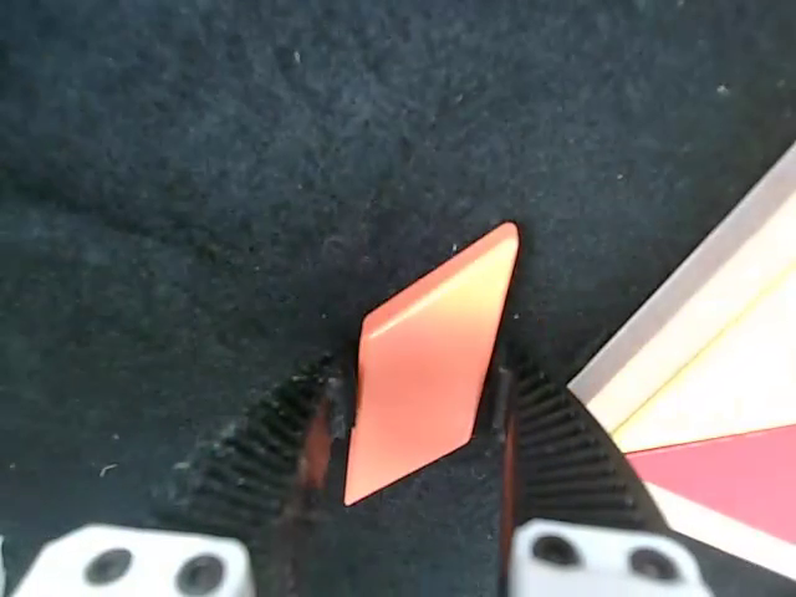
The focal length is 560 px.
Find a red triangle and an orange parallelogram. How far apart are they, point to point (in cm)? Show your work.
Red triangle: pixel (739, 475), depth ~ 12.8 cm
Orange parallelogram: pixel (427, 342), depth ~ 11.2 cm
Offset across the image ~ 7.8 cm
Depth offset = 12.8 - 11.2 = 1.6 cm
Total distance = sqrt(offset across the image**2 + depth offset**2) = sqrt(7.8**2 + 1.6**2) = 8.0 cm
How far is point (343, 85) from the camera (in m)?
0.091
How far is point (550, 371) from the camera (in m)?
0.121
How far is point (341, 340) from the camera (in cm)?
11.7
